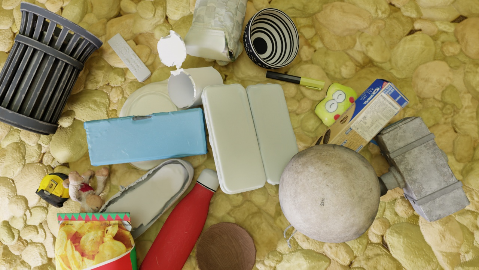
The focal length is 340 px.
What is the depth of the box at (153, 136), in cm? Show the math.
Edge pixels: (87, 145), (205, 130)
Actual size ≈ 23.0 cm
Apparent size = √((205 - 87)² + (145 - 130)²) = 119 px
Distance from the camera = focal length · actual size / apparent size = 340 · 23.0 / 119 = 65.7 cm
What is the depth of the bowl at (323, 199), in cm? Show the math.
Edge pixels: (278, 193), (380, 193)
Actual size ≈ 17.5 cm
Apparent size = 380 - 278 = 102 px
Distance from the camera = focal length · actual size / apparent size = 340 · 17.5 / 102 = 58.3 cm
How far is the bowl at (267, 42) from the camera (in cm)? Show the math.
Edge pixels: (270, 7), (270, 68)
Actual size ≈ 12.7 cm
Apparent size = 68 - 7 = 61 px
Distance from the camera = focal length · actual size / apparent size = 340 · 12.7 / 61 = 70.8 cm
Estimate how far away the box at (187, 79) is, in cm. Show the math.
Edge pixels: (169, 30), (222, 84)
Actual size ≈ 15.0 cm
Apparent size = √((222 - 169)² + (84 - 30)²) = 76 px
Distance from the camera = focal length · actual size / apparent size = 340 · 15.0 / 76 = 67.1 cm
